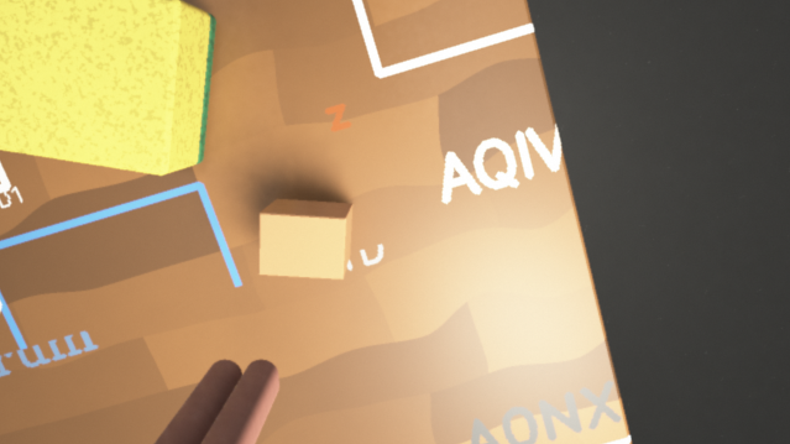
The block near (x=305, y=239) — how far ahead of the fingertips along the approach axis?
approx. 9.4 cm
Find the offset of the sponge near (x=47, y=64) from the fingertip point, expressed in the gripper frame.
left 10.6 cm / up 8.5 cm / forward 8.5 cm
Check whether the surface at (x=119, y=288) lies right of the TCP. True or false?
false
